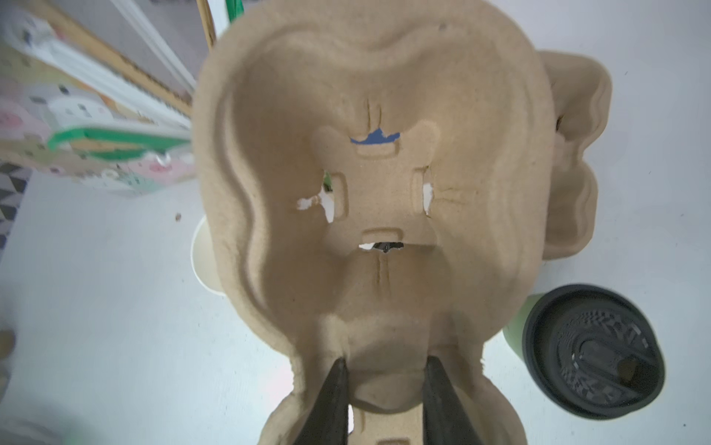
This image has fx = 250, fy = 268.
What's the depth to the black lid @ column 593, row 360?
about 6.9 in
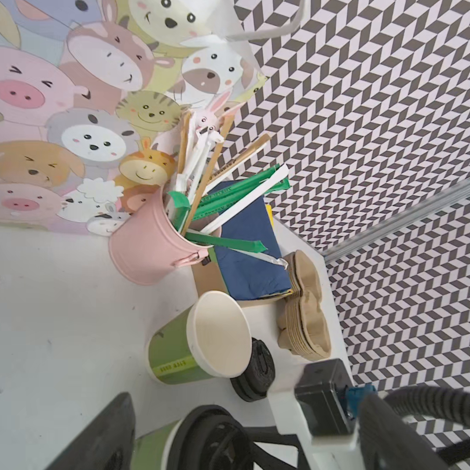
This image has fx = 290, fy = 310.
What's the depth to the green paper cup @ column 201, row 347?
about 11.8 in
